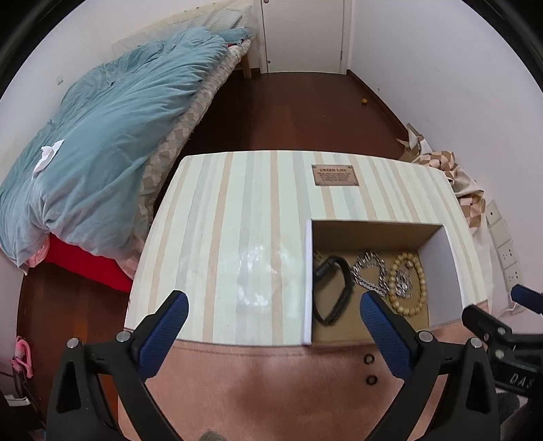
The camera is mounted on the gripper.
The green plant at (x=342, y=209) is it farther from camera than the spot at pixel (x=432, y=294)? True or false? can't see any green plant
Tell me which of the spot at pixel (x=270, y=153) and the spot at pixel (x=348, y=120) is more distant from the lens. the spot at pixel (x=348, y=120)
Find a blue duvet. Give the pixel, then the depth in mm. (x=111, y=142), 263 mm
